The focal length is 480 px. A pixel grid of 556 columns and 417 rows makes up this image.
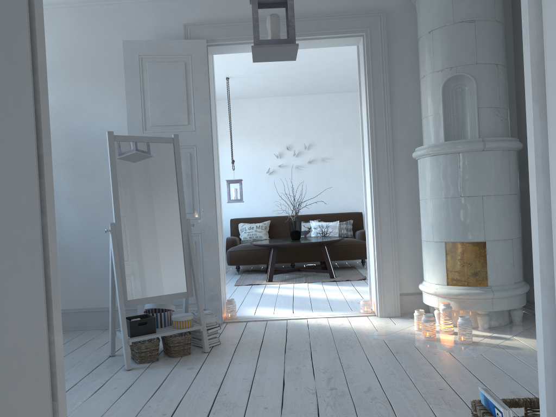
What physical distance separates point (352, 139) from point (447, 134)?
4.48m

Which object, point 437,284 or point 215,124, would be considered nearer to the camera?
point 437,284

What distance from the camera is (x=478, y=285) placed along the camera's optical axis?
11.0ft

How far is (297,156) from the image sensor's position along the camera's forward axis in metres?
7.98

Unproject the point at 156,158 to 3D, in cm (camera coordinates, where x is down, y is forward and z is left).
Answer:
(-40, 329, 83)

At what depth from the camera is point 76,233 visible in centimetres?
409

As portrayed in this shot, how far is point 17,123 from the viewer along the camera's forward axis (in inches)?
45.2

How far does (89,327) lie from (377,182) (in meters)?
2.70

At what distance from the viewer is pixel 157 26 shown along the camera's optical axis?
403 centimetres

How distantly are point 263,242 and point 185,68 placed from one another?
313 centimetres

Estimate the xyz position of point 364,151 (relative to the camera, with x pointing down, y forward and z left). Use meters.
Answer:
(-0.57, 4.18, -0.75)

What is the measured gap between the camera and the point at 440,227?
349 centimetres

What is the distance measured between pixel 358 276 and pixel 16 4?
559cm

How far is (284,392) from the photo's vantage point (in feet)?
8.00

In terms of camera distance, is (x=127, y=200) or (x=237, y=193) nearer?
(x=127, y=200)

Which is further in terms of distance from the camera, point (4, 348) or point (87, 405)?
point (87, 405)

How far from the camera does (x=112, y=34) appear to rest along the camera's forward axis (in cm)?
405

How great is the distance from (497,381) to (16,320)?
2.24 m

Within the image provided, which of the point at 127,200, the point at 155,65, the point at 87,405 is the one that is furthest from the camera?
the point at 155,65

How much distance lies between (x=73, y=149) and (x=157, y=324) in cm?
181

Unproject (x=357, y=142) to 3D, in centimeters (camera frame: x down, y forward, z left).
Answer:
(-123, 794, -130)

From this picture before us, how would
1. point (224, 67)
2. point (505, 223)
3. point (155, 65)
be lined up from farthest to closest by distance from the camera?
point (224, 67) → point (155, 65) → point (505, 223)

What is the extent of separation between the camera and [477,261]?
3356 mm
